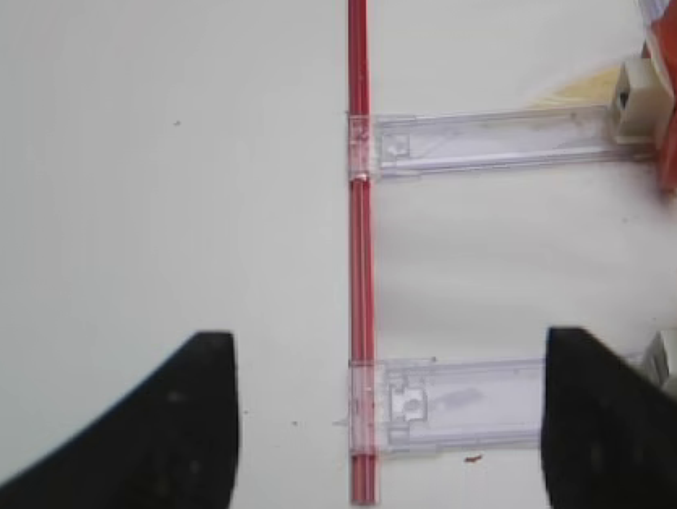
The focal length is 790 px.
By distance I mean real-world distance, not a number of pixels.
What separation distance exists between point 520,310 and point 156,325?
166 mm

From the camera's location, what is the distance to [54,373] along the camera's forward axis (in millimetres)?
368

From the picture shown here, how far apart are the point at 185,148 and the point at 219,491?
1.076ft

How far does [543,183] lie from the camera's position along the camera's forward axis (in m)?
0.382

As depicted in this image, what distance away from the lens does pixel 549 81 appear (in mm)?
413

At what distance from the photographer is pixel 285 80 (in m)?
0.437

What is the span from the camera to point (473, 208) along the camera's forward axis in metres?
0.381

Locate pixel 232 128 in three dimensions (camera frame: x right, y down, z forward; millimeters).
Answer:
(-57, -67, 424)

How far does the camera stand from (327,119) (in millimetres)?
420

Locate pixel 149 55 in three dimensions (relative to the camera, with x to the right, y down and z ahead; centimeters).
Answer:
(-10.8, -11.4, 45.9)

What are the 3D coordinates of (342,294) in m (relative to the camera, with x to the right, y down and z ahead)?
(0.002, 0.018, 0.367)

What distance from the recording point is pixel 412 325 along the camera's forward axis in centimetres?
35.6

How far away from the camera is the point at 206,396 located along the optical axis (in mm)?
105

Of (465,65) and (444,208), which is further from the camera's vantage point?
(465,65)

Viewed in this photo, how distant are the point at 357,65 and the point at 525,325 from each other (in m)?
0.177

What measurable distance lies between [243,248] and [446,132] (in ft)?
0.392

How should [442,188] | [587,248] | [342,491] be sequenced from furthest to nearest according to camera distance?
[442,188] → [587,248] → [342,491]

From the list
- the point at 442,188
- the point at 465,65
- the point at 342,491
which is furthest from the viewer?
the point at 465,65

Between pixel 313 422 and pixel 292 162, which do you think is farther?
pixel 292 162

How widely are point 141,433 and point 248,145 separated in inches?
13.33

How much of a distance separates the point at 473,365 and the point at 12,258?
230 millimetres

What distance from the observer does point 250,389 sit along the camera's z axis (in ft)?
1.152

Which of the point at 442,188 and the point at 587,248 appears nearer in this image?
the point at 587,248
